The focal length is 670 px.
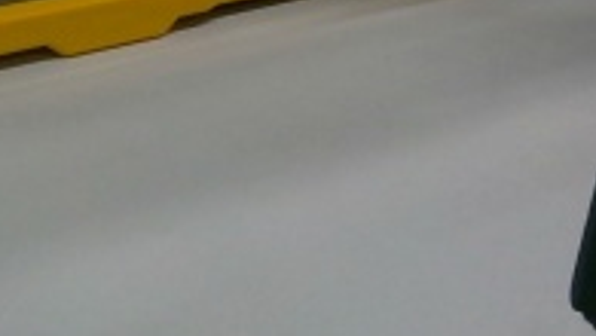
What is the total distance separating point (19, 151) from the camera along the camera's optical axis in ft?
0.760

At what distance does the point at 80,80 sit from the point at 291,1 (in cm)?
13.2

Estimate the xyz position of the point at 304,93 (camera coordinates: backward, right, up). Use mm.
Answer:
(-282, 1, 32)

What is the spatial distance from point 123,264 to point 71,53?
5.40 inches

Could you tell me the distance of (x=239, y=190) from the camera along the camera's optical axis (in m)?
0.227

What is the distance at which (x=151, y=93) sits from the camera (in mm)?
272

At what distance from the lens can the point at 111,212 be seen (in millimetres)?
211

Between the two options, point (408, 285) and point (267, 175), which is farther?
point (267, 175)

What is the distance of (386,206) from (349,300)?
46mm

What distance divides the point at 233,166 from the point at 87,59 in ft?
0.336

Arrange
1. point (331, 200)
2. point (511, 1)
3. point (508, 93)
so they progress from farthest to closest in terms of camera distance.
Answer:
point (511, 1) > point (508, 93) > point (331, 200)

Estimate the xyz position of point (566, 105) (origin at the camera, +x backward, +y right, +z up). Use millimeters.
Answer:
(-292, 108, 26)

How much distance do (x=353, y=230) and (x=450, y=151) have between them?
0.202 feet

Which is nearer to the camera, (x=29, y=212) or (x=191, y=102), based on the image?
(x=29, y=212)

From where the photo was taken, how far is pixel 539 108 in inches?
11.36

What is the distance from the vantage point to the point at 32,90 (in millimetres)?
267

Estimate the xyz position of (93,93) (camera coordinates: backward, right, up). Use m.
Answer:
(-0.268, -0.086, 0.031)

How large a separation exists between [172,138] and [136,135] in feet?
0.046

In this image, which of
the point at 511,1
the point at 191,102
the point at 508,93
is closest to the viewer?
the point at 191,102

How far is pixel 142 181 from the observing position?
225mm

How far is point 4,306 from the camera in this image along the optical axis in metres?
0.175

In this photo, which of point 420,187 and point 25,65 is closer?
point 420,187

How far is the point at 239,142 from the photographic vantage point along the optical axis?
0.250 meters
